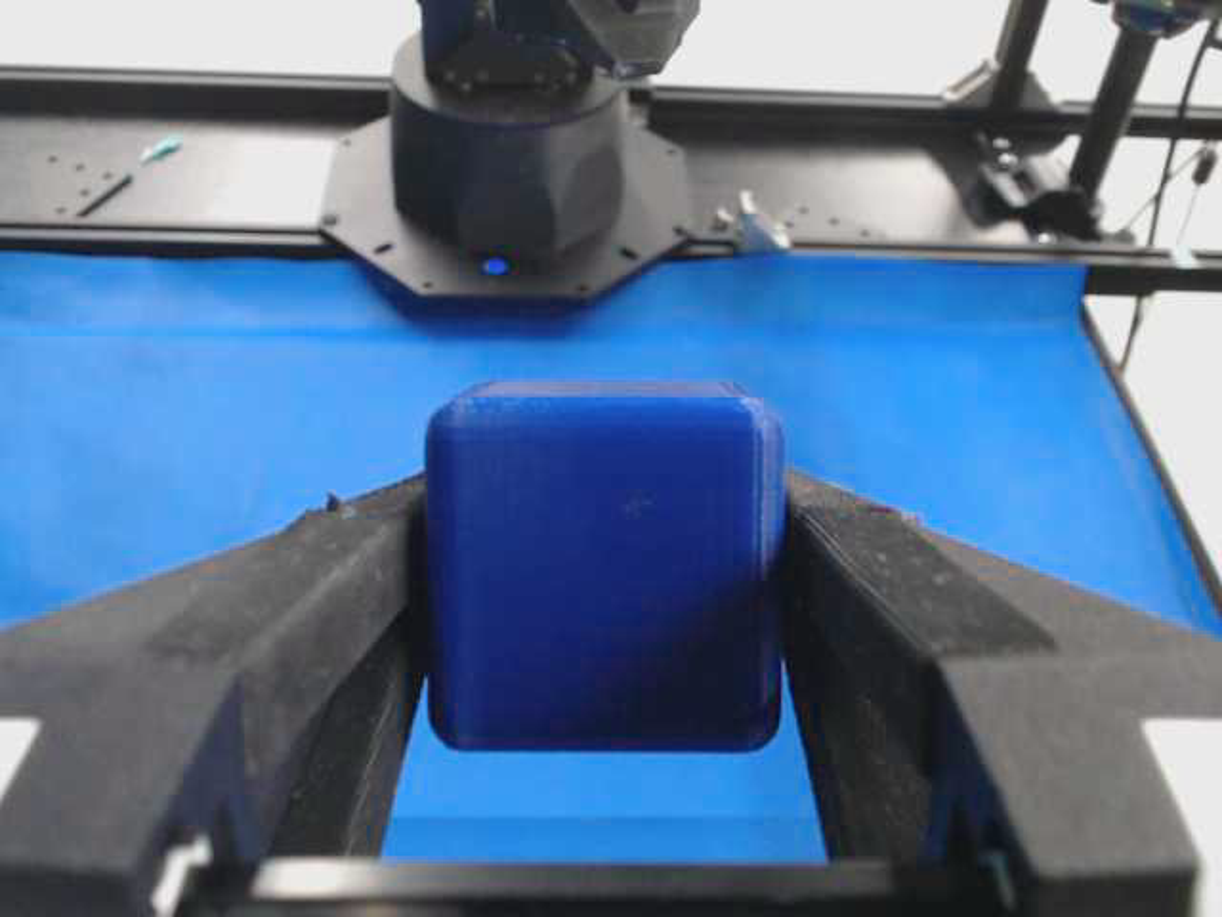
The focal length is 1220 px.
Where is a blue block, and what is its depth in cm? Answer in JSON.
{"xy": [608, 514], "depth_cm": 14.8}
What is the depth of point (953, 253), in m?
0.655
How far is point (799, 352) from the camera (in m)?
0.613
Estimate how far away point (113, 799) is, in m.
0.079
